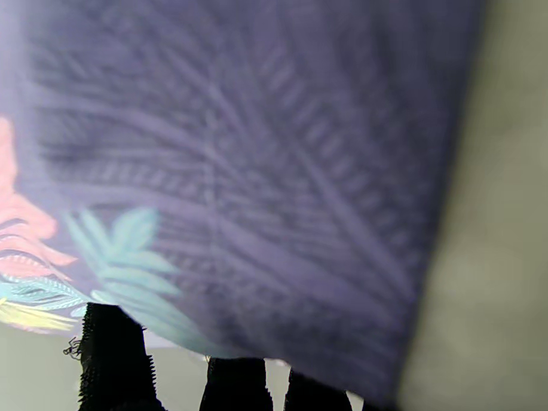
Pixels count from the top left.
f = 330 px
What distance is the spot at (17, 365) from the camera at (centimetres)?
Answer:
41.3
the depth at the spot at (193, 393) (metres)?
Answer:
0.421
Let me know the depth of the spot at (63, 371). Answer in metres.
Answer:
0.415
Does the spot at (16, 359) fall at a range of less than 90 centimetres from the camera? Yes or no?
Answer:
Yes
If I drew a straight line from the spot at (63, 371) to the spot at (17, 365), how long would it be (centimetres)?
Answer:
5.3
